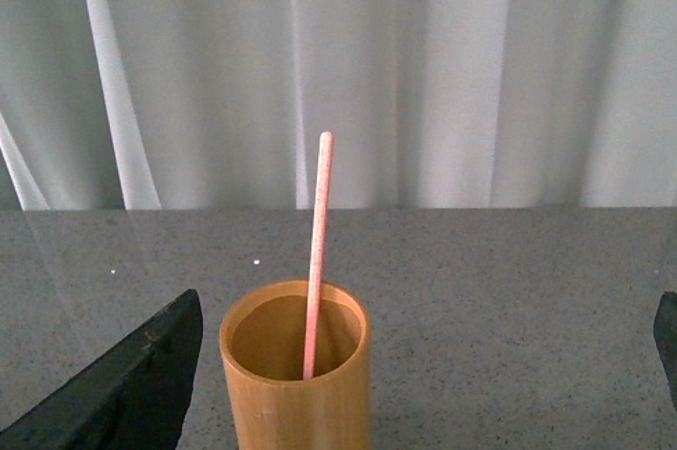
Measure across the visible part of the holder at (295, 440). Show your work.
Real size ≈ 7.7 cm
Edge pixels: (228, 393), (369, 393)
Size in the image = 369 - 228 = 141 px
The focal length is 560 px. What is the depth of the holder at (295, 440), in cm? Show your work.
Distance = focal length × real size / size in the image = 560 × 7.7 / 141 = 30.6 cm
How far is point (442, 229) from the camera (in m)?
0.616
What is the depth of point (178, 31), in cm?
54.7
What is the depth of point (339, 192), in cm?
64.7
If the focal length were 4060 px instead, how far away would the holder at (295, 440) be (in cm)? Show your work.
Distance = focal length × real size / size in the image = 4060 × 7.7 / 141 = 221.7 cm
